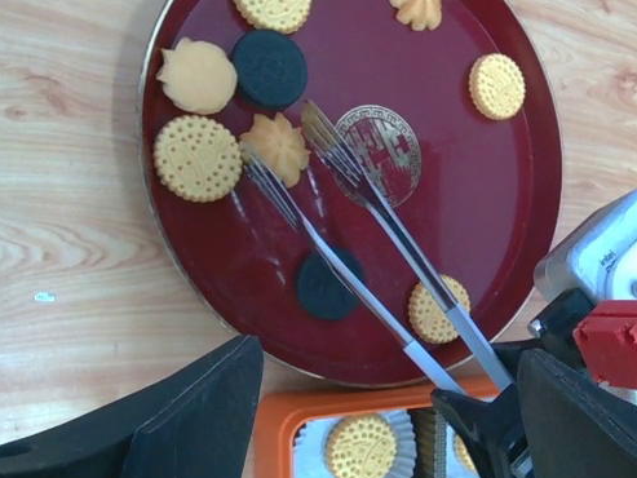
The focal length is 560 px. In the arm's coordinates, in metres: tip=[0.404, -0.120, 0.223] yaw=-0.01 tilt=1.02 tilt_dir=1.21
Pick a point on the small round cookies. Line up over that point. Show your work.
Small round cookies: at (198, 158)
Spot straight below the gripper: (226, 329)
Error right in the picture ≈ -0.019 m
Error up in the picture ≈ 0.095 m
Picture right, in the arm's axes = (cos(yaw), sin(yaw)) = (cos(-0.01), sin(-0.01)) = (1.000, -0.010)
Picture up, in the arm's axes = (-sin(yaw), cos(yaw)) = (0.010, 1.000)
Move = error right * picture right + error up * picture up = -0.019 * (1.000, -0.010) + 0.095 * (0.010, 1.000) = (-0.018, 0.095) m
Goal = tip + move = (0.404, -0.120) + (-0.018, 0.095) = (0.386, -0.025) m
Distance to move = sqrt((-0.018)^2 + 0.095^2) = 0.097 m
Already lined up (within 0.02 m)? 0.097 >= 0.02, so no
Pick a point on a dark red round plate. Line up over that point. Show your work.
Dark red round plate: at (478, 215)
Spot straight below the gripper: (226, 329)
Error right in the picture ≈ 0.186 m
Error up in the picture ≈ 0.085 m
Picture right, in the arm's axes = (cos(yaw), sin(yaw)) = (cos(-0.01), sin(-0.01)) = (1.000, -0.010)
Picture up, in the arm's axes = (-sin(yaw), cos(yaw)) = (0.010, 1.000)
Move = error right * picture right + error up * picture up = 0.186 * (1.000, -0.010) + 0.085 * (0.010, 1.000) = (0.187, 0.083) m
Goal = tip + move = (0.404, -0.120) + (0.187, 0.083) = (0.591, -0.037) m
Distance to move = sqrt(0.187^2 + 0.083^2) = 0.205 m
Already lined up (within 0.02 m)? 0.205 >= 0.02, so no
